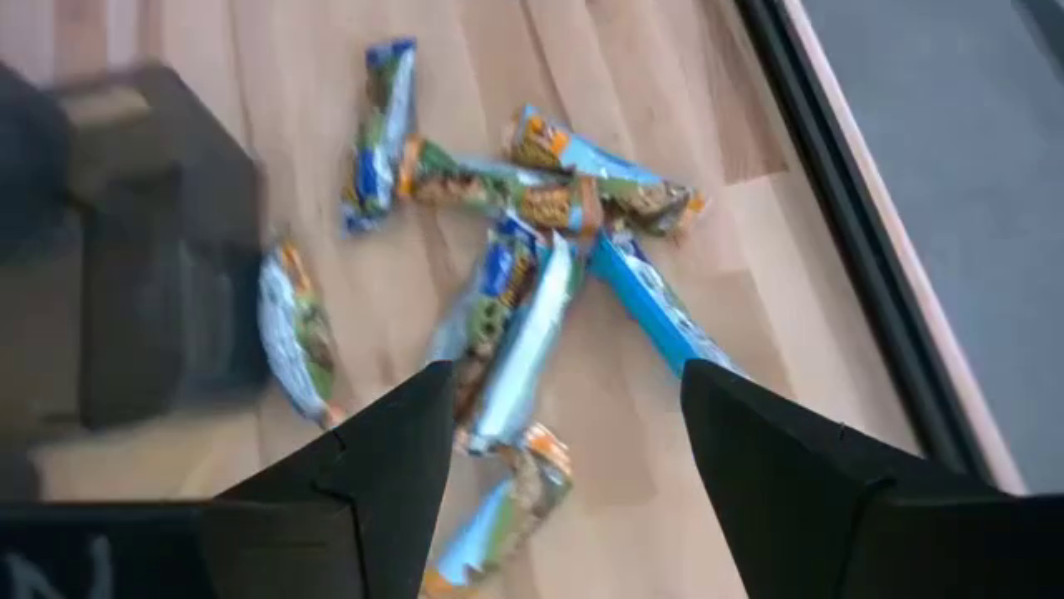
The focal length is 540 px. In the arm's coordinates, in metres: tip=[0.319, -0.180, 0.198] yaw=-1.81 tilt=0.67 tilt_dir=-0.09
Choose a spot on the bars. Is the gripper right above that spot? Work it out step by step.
Bars: at (524, 283)
Where the gripper would land: (589, 435)
Gap right in the picture ≈ -0.035 m
Gap up in the picture ≈ 0.083 m
Picture right, in the arm's axes = (cos(yaw), sin(yaw)) = (cos(-1.81), sin(-1.81)) = (-0.237, -0.972)
Picture up, in the arm's axes = (-sin(yaw), cos(yaw)) = (0.972, -0.237)
Move = gap right * picture right + gap up * picture up = -0.035 * (-0.237, -0.972) + 0.083 * (0.972, -0.237) = (0.089, 0.014) m
Target = tip + move = (0.319, -0.180) + (0.089, 0.014) = (0.408, -0.166) m
Distance to move = sqrt(0.089^2 + 0.014^2) = 0.090 m
Lined up (within 0.02 m)? 0.090 >= 0.02, so no
